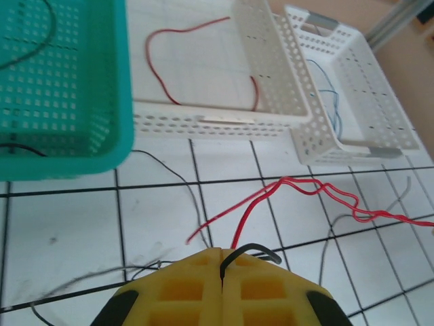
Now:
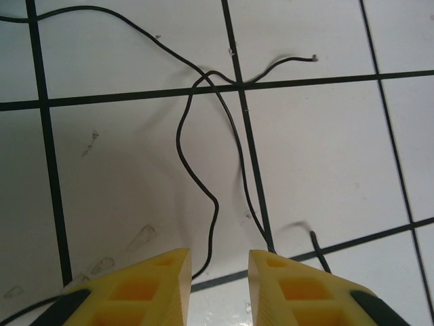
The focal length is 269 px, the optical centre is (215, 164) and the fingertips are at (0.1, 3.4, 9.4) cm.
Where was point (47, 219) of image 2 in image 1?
[115, 238]
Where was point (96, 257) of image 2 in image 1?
[136, 254]
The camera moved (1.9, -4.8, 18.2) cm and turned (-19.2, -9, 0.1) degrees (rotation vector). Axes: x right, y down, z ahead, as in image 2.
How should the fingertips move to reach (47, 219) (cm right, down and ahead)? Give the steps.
Same point in image 1: (115, 238)
Lens distortion: small
With the camera's turn undone = (115, 238) rotated by (19.2, 9, -0.1) degrees = (164, 145)
Shift in x = 164 − 47 = 117 px
Pixels from centre = 164 − 215 = -51 px
Depth = (focal length × move right − pixels from centre × move ahead) ÷ shift = (269 × 1.9 − (-51) × 18.2) ÷ 117 = (511.1 − (-928.2)) ÷ 117 = 1439.3 ÷ 117 = 12.3 cm
Right of the camera = (x − centre x) × depth ÷ focal length = (47 − 215) × 12.3 ÷ 269 = -7.7 cm
Down from the camera = (y − centre y) × depth ÷ focal length = (219 − 164) × 12.3 ÷ 269 = 2.5 cm
From the fingertips = (right, down, depth) − fingertips = (-7.7, 2.5, 12.3) − (0.1, 3.4, 9.4) = (-7.8, -0.9, 2.9) cm
If I closed now, would that point be between the fingertips? no
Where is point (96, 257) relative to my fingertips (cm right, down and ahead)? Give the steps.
Same point in image 1: (136, 254)
Lens distortion: small
With the camera's turn undone = (136, 254) rotated by (19.2, 9, -0.1) degrees = (183, 159)
Shift in y = 159 − 257 = -98 px
Pixels from centre = 159 − 164 = -5 px
Depth = (focal length × move down − pixels from centre × move ahead) ÷ shift = (269 × (-4.8) − (-5) × 18.2) ÷ (-98) = (-1291.2 − (-91)) ÷ (-98) = -1200.2 ÷ (-98) = 12.2 cm
Right of the camera = (x − centre x) × depth ÷ focal length = (96 − 215) × 12.2 ÷ 269 = -5.4 cm
Down from the camera = (y − centre y) × depth ÷ focal length = (257 − 164) × 12.2 ÷ 269 = 4.2 cm
From the fingertips = (right, down, depth) − fingertips = (-5.4, 4.2, 12.2) − (0.1, 3.4, 9.4) = (-5.5, 0.8, 2.8) cm
If I closed now, would that point be between the fingertips? no
